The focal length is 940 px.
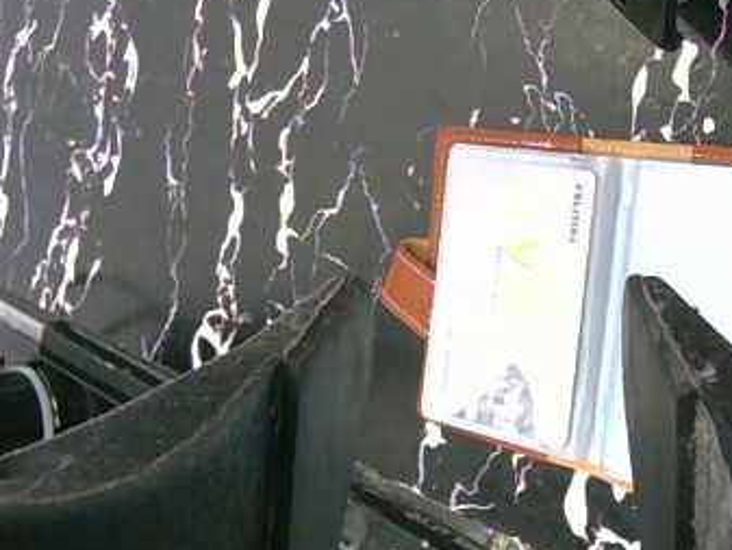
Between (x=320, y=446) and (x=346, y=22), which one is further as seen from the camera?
(x=346, y=22)

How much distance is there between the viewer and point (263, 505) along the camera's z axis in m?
0.09

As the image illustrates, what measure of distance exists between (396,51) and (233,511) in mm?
291

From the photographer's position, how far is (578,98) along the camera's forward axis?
0.972 ft

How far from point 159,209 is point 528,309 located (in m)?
0.23

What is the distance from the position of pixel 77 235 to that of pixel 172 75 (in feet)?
0.37

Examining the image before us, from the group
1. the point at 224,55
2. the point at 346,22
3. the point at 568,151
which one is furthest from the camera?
the point at 224,55

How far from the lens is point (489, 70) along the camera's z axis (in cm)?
32.3

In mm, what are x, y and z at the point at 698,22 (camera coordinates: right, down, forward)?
(99, -75, 264)

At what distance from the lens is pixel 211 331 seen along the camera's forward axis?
439 mm

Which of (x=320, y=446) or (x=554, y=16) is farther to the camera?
(x=554, y=16)

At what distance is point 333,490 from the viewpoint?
125 millimetres

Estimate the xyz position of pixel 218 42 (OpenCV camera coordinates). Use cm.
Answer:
(-6.5, -10.6, 43.7)

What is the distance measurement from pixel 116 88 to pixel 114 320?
11.6 cm

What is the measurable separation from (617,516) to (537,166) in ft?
0.37

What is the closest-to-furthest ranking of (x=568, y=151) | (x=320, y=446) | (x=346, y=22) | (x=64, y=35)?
(x=320, y=446), (x=568, y=151), (x=346, y=22), (x=64, y=35)

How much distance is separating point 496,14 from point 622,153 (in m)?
0.07

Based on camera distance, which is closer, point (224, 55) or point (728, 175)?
point (728, 175)

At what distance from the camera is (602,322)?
0.28 meters

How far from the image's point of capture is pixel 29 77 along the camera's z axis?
56.4cm

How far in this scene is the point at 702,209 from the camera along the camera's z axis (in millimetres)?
252

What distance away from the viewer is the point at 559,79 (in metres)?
0.30

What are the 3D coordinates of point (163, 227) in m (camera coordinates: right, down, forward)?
(-0.092, -0.024, 0.467)
